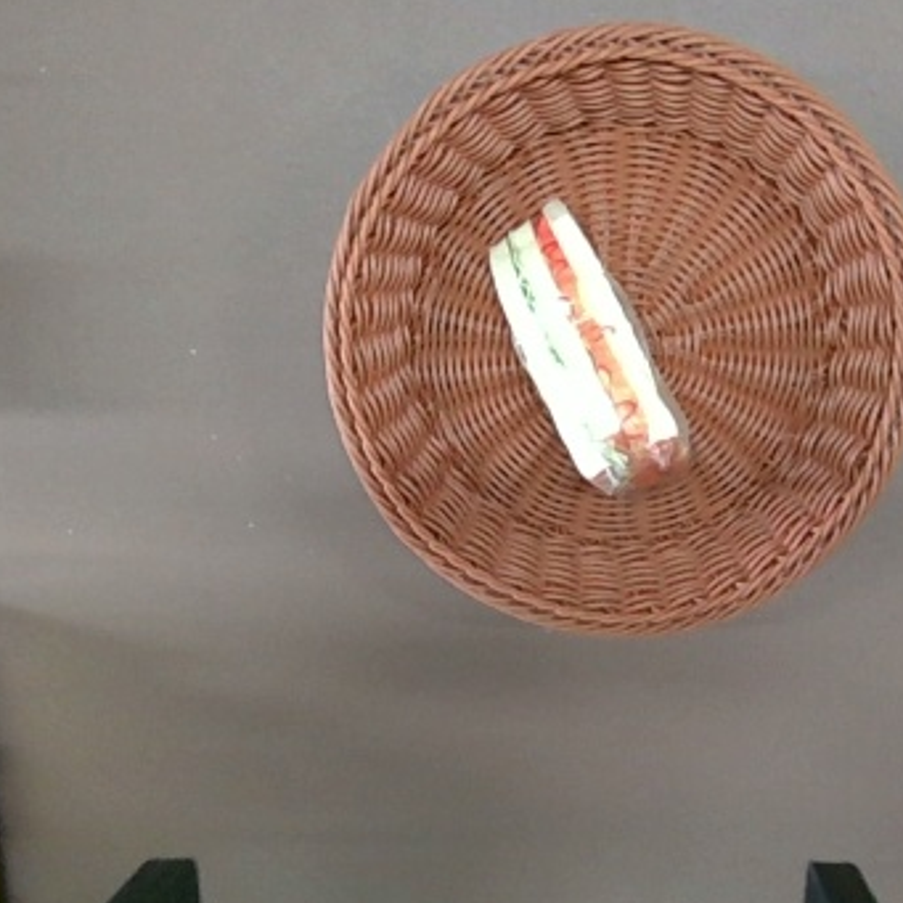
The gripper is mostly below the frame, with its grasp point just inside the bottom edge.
Left or right: which way must the jaws travel to line up with the basket located at <793, 509>?
Answer: right
Let me know the depth of the basket located at <793, 509>. Measure in inches. Just the number.
Answer: 21.4
